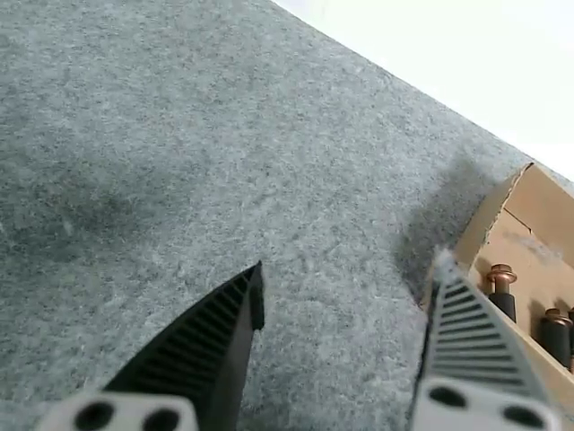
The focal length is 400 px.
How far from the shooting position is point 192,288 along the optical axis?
23.9cm

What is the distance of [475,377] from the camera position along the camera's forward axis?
8.1 cm

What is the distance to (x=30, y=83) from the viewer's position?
0.868ft

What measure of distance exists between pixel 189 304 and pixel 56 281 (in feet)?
0.232

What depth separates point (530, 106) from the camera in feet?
1.248

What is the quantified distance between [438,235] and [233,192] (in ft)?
0.553

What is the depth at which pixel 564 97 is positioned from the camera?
1.184 ft

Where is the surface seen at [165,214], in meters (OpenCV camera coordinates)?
(-0.077, 0.000, 0.257)

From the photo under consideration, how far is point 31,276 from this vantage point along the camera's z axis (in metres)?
0.214

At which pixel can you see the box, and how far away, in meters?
(516, 216), 0.359 meters

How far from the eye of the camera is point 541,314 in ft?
1.052

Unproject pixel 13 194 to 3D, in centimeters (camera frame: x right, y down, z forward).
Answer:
(-15.5, -1.1, 22.9)

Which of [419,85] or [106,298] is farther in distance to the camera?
[419,85]

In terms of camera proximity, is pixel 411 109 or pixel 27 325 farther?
pixel 411 109

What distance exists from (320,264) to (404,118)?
18.8cm

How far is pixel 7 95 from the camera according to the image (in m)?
0.255

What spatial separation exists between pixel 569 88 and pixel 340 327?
29.6 cm

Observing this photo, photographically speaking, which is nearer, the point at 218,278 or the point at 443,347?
the point at 443,347
